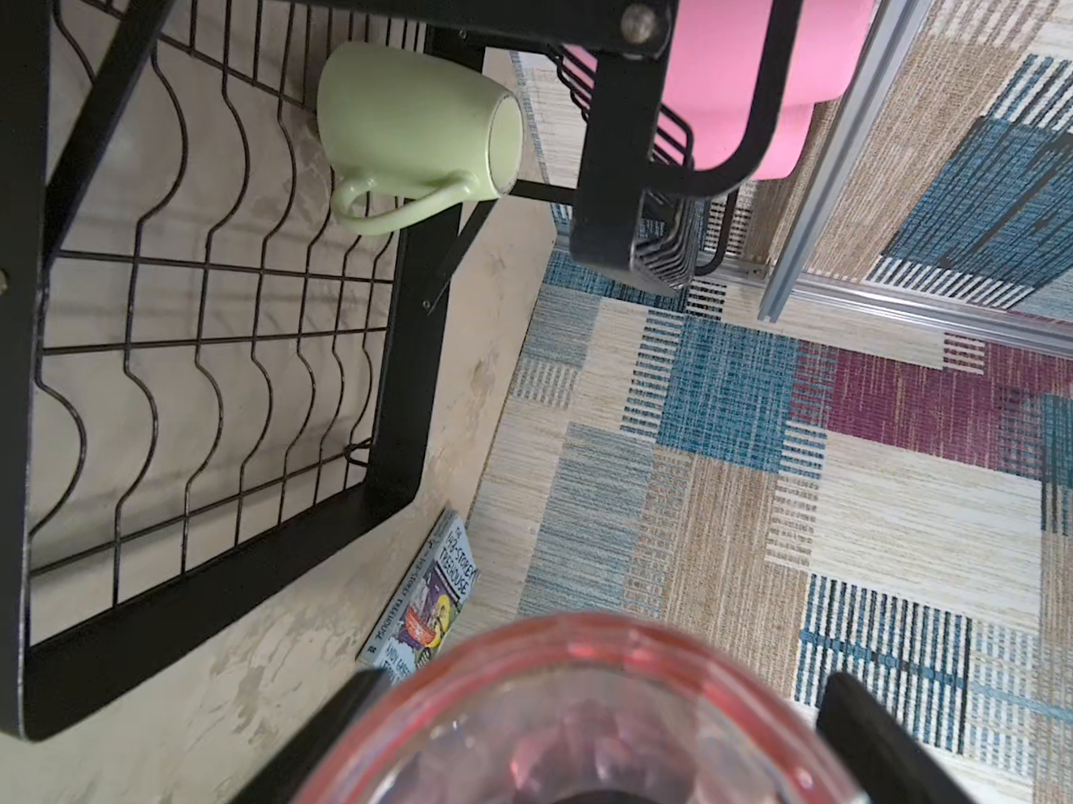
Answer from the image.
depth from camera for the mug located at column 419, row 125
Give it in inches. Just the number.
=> 12.2
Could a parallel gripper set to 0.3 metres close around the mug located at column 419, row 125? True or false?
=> True
